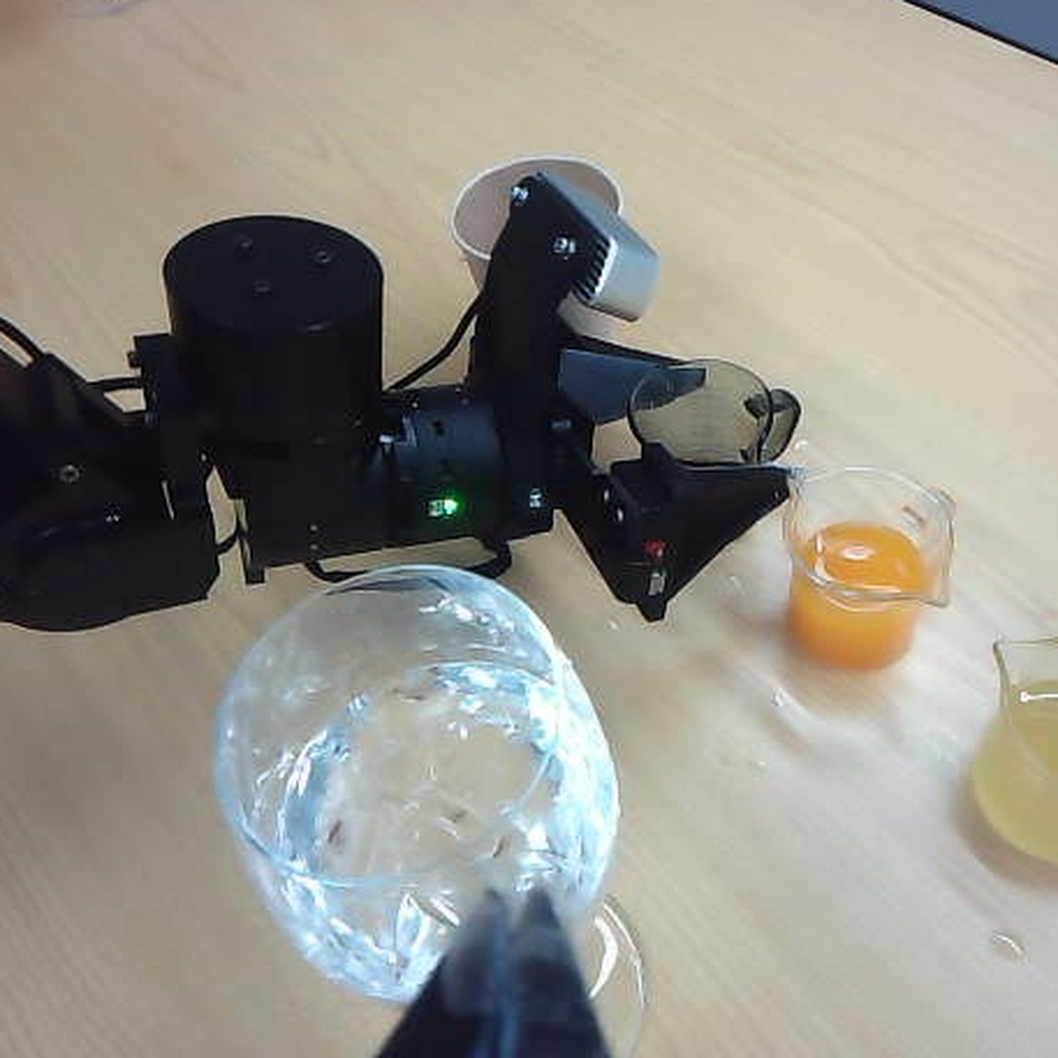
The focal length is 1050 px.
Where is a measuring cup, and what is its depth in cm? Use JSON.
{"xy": [869, 535], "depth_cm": 40.1}
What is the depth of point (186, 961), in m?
0.362
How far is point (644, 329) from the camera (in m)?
0.539
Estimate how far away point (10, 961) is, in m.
0.366
